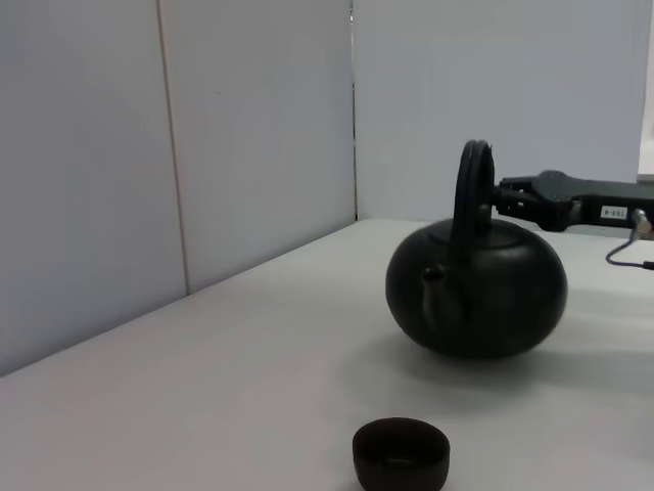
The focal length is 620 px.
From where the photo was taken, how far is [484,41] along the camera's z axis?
0.843m

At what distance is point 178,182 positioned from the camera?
25.45 inches

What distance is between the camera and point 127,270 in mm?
603

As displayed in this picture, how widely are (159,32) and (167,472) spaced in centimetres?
41.9

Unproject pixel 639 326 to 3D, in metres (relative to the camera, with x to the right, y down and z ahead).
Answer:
(0.272, 0.067, 0.536)

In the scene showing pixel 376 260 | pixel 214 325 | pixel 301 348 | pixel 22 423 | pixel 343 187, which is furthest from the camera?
pixel 343 187

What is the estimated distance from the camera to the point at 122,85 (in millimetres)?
574

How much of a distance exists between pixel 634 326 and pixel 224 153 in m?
0.447

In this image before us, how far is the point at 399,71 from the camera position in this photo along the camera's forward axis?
2.986 ft

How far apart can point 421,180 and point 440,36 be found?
8.07 inches

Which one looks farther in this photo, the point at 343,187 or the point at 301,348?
the point at 343,187

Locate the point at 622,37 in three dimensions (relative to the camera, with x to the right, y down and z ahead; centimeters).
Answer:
(37.1, -25.8, 76.9)

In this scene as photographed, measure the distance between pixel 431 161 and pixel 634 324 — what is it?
443mm

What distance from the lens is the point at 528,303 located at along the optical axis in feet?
1.381

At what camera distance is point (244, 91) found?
2.376 ft

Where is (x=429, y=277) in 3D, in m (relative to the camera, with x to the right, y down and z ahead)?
(0.074, 0.020, 0.419)

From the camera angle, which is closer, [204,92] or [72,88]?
[72,88]

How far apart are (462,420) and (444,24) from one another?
62.6cm

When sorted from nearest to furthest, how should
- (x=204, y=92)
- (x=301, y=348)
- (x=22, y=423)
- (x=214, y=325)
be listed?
(x=22, y=423), (x=301, y=348), (x=214, y=325), (x=204, y=92)

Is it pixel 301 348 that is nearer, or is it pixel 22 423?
pixel 22 423

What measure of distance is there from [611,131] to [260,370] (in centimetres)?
58.0

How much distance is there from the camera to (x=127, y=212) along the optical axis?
0.595m

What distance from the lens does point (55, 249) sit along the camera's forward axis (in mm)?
533
